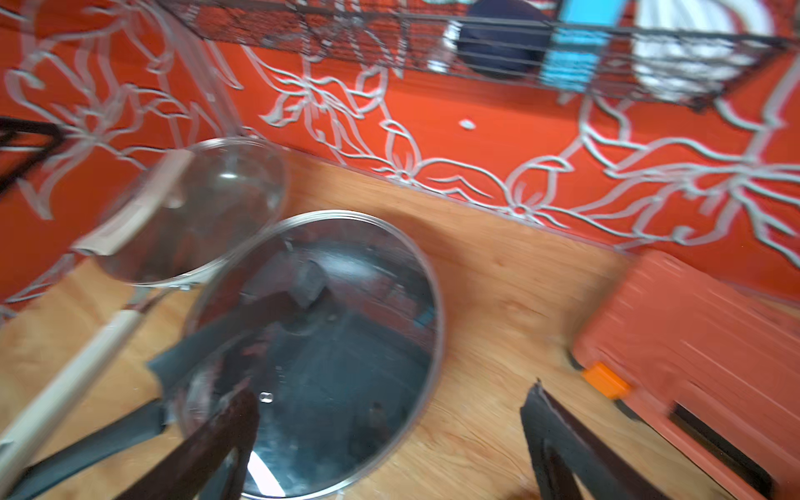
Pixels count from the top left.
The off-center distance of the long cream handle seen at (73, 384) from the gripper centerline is 0.334 m left.
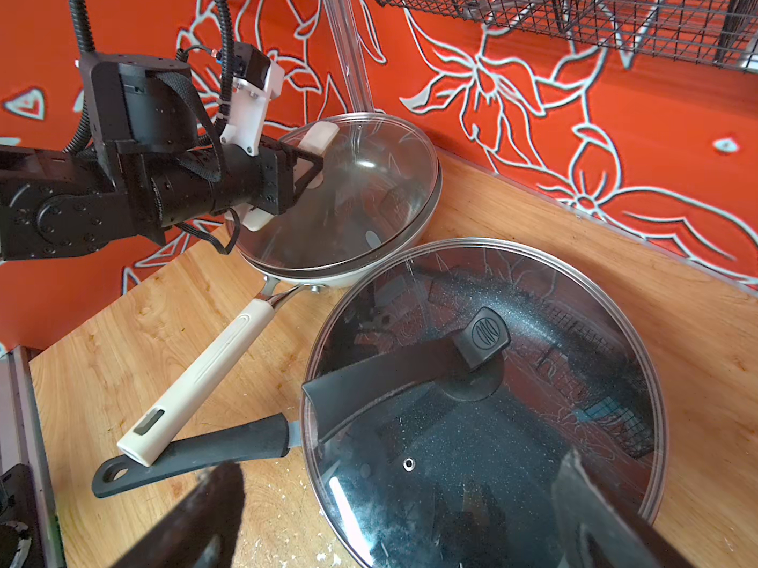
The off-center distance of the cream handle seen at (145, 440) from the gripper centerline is 0.218 m left.
